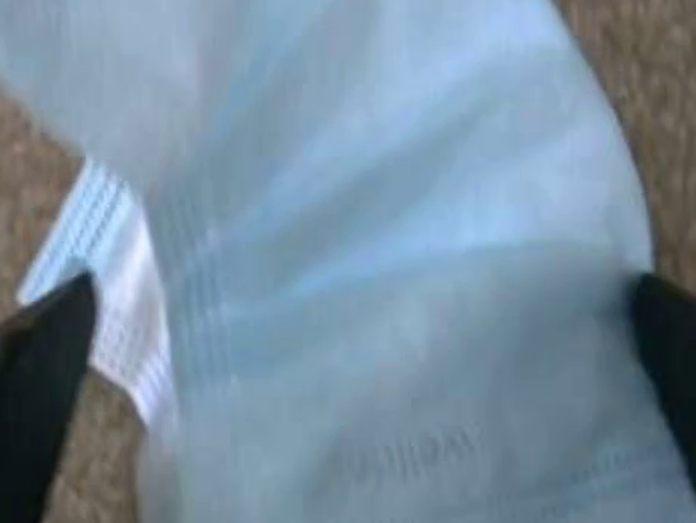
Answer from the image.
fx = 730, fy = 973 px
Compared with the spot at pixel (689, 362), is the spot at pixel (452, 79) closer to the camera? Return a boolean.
False

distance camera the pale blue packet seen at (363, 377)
Roughly 0.13 meters from the viewpoint.

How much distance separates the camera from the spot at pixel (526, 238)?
Its depth is about 0.13 meters.

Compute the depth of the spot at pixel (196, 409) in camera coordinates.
0.14 meters or so.

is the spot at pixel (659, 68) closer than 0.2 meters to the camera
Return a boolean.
True

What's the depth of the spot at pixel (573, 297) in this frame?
Somewhere near 0.13 meters.

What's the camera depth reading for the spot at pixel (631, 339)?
Depth: 0.13 meters.

